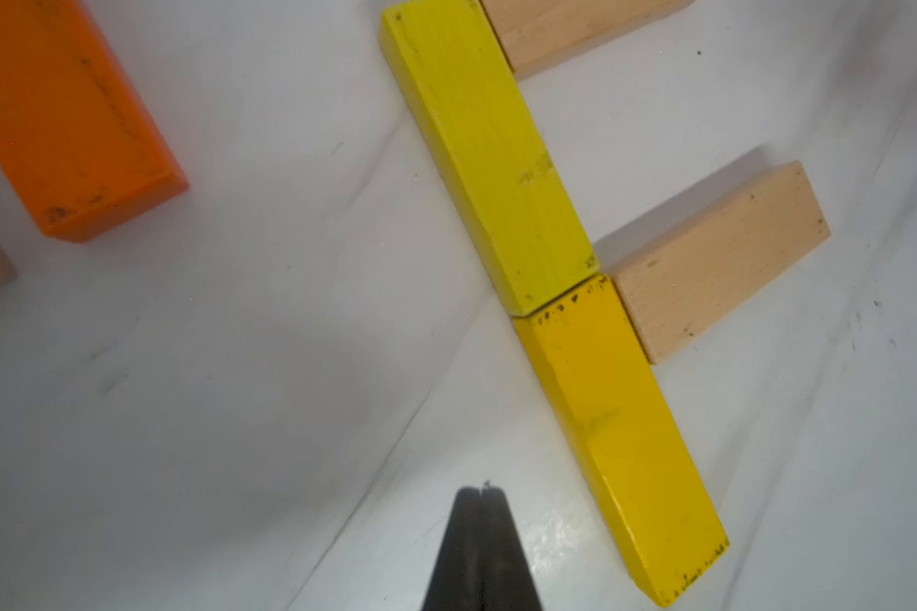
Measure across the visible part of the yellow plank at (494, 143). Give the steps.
True span ≈ 3.0 cm
Opposite edges: (440, 169), (535, 125)
Span in the image = √((535 − 440)² + (169 − 125)²) = 105 px
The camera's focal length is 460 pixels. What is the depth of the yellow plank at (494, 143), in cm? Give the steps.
Depth = focal length × true span / span in the image = 460 × 3.0 / 105 = 13.1 cm
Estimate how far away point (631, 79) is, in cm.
16.2
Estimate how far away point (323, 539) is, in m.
0.121
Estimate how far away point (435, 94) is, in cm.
12.6
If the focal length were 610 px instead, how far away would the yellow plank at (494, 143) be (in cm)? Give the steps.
Depth = focal length × true span / span in the image = 610 × 3.0 / 105 = 17.4 cm
